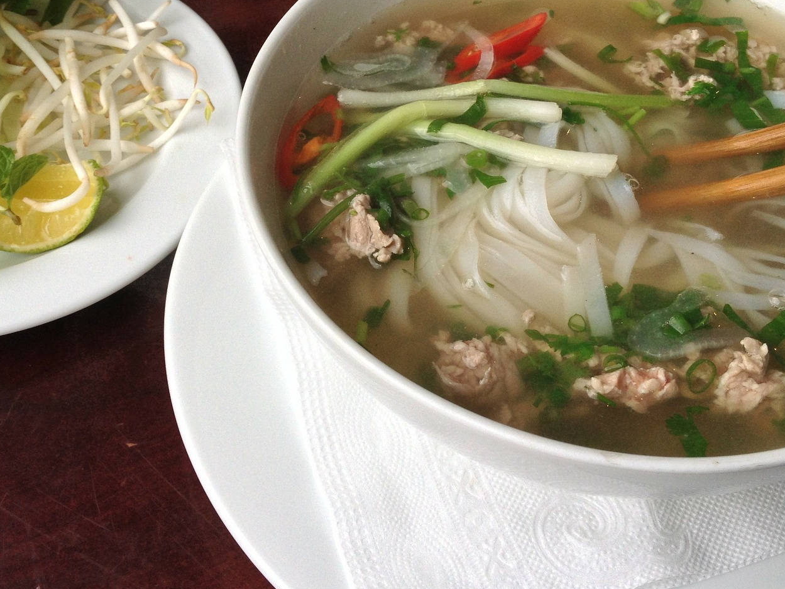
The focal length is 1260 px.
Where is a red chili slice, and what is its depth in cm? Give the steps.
Position in the image: (499, 46)
Edge pixels: (445, 77), (549, 16)
Apparent span = √((549 − 445)² + (77 − 16)²) = 121 px
True span ≈ 3.5 cm
Distance = focal length × true span / apparent span = 1260 × 3.5 / 121 = 36.4 cm
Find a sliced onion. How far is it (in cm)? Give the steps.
Position in the image: (383, 69)
Edge pixels: (323, 77), (438, 64)
Apparent span = √((438 − 323)² + (77 − 64)²) = 116 px
True span ≈ 3.2 cm
Distance = focal length × true span / apparent span = 1260 × 3.2 / 116 = 34.8 cm
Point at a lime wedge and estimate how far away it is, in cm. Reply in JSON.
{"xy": [38, 220], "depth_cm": 37.1}
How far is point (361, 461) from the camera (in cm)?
28.3
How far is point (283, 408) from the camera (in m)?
0.293
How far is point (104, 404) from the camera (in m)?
0.330
